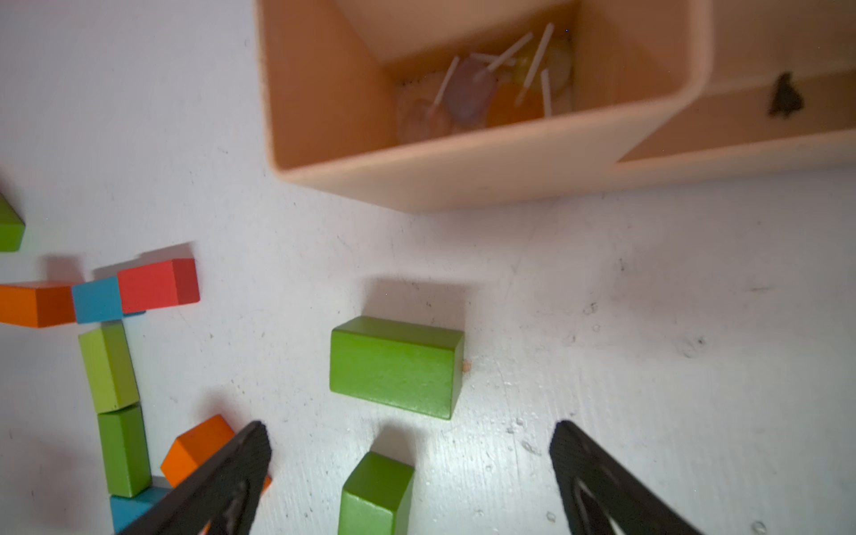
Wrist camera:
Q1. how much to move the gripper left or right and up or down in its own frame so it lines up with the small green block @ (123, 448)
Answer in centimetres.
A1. Left 22.3 centimetres / down 13.0 centimetres

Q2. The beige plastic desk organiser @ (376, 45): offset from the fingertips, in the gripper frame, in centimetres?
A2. Left 1.6 centimetres / up 10.8 centimetres / forward 8.1 centimetres

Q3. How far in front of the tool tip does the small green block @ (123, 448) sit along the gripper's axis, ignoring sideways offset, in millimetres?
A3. Approximately 82 millimetres

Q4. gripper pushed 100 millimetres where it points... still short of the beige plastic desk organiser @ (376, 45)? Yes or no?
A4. No

